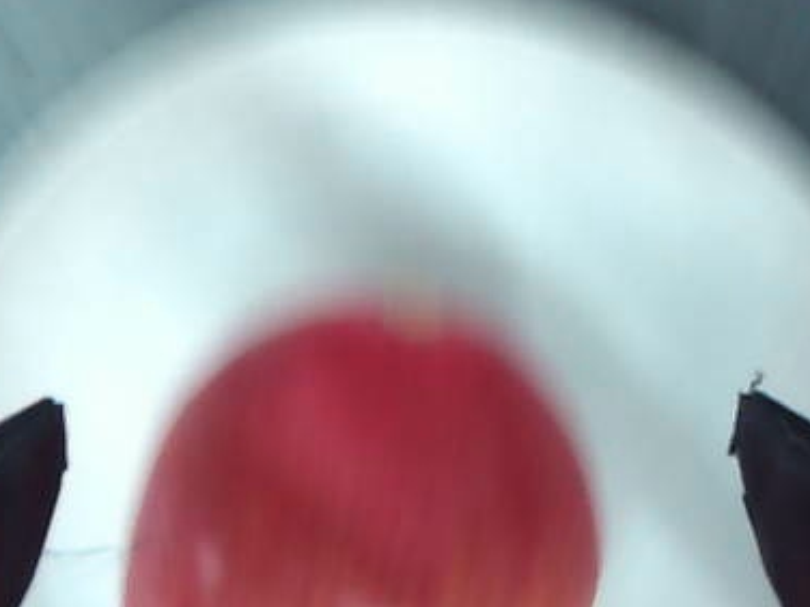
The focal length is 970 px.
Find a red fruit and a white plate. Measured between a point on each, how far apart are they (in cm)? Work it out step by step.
Red fruit: at (367, 530), depth: about 15.5 cm
White plate: at (485, 143), depth: about 21.1 cm
Offset across the image: about 6.9 cm
Depth offset = 21.1 - 15.5 = 5.6 cm
Total distance = sqrt(offset across the image^2 + depth offset^2) = sqrt(6.9^2 + 5.6^2) = 8.9 cm
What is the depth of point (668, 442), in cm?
20.0
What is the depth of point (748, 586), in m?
0.19
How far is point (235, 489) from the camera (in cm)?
16.1
